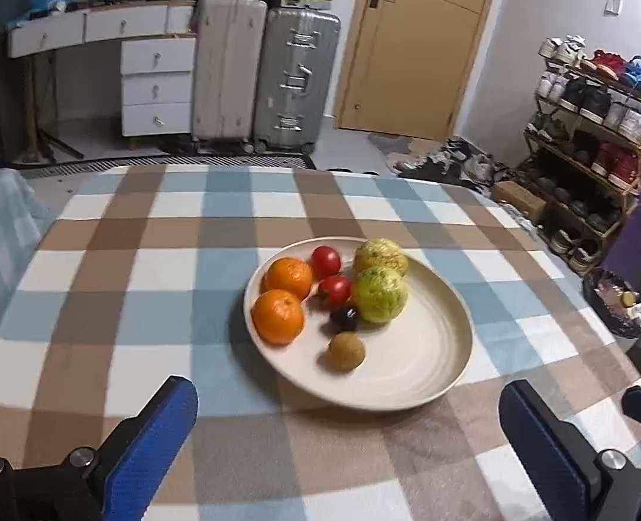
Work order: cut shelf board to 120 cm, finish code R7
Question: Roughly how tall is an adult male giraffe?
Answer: About 5 to 5.5 metres

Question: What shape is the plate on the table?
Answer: Round

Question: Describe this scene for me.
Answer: A plate of small fruit-like items sits on a table covered with a blue, brown and white checked cloth, with two dark gripper fingers in the foreground. Behind it are white drawers, two suitcases and a closed wooden door. A rack full of shoes stands on the right, with more shoes on the floor beside it.

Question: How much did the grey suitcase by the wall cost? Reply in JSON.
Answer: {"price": null, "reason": "The photo doesn't show what the suitcase cost."}

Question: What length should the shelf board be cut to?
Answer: 120 cm

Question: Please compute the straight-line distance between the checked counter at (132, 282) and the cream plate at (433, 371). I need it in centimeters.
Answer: 28.7 centimeters

